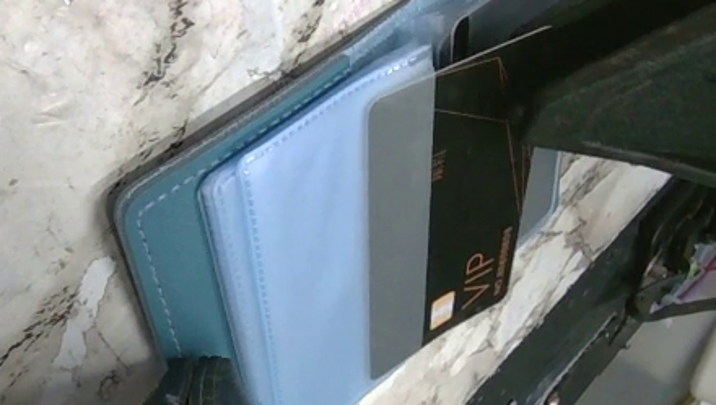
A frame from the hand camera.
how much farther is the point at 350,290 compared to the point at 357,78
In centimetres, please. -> 2 cm
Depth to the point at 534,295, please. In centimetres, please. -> 31 cm
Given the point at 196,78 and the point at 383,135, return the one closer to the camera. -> the point at 196,78
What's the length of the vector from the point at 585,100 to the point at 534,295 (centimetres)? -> 17 cm
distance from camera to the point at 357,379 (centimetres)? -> 19 cm
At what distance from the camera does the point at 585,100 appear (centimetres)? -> 16 cm
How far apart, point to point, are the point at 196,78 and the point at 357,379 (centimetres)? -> 10 cm
